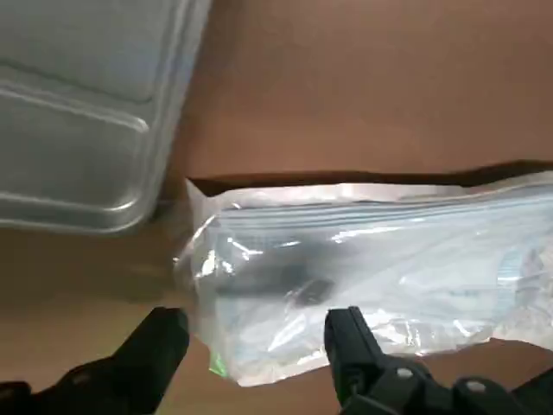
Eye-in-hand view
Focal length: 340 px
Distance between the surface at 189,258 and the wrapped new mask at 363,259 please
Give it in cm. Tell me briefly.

distance from the surface at 189,258 to the wrapped new mask at 363,259 is roughly 8.4cm

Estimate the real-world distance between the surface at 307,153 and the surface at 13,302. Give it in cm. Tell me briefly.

The estimated distance from the surface at 13,302 to the surface at 307,153 is 15.1cm.

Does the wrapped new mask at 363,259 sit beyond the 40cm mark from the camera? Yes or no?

No

